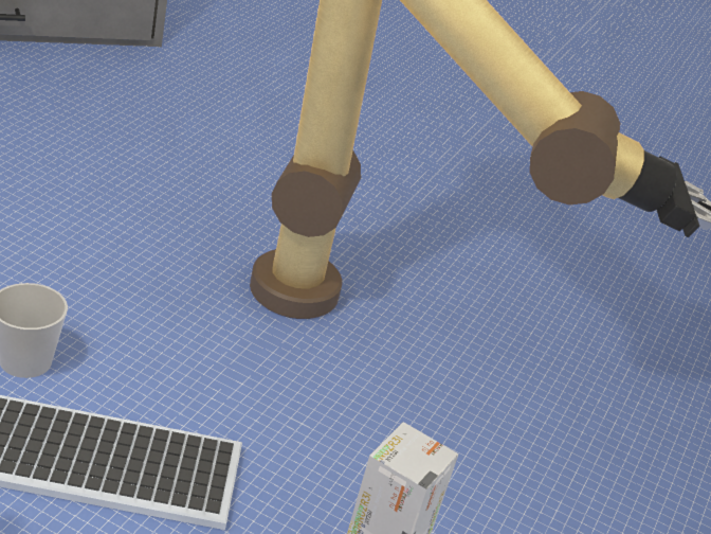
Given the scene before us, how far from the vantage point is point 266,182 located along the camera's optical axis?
193.6 cm

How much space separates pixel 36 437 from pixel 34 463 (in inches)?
1.63

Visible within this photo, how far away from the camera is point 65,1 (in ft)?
6.977

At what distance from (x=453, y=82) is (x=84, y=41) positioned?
710 millimetres

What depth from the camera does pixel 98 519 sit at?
1.304m

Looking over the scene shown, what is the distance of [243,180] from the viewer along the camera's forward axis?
1927mm

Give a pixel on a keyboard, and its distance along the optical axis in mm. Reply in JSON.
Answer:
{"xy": [90, 457], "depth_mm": 1352}

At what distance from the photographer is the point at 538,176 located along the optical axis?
1395 millimetres

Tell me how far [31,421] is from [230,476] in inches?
9.25

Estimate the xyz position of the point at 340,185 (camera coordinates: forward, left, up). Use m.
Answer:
(1.560, 0.020, 0.104)

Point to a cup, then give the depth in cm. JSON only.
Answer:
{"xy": [29, 312], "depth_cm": 148.4}

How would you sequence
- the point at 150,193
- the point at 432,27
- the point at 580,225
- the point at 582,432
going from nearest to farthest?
1. the point at 432,27
2. the point at 582,432
3. the point at 150,193
4. the point at 580,225

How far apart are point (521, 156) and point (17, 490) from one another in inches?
46.58

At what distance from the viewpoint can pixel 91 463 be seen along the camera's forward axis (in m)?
1.348

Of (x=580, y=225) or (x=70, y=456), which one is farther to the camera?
(x=580, y=225)

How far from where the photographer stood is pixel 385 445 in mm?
1198

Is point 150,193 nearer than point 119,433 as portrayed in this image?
No

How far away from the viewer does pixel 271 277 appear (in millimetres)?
1670

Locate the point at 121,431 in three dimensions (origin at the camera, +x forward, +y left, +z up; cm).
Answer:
(139.5, 26.9, -18.9)
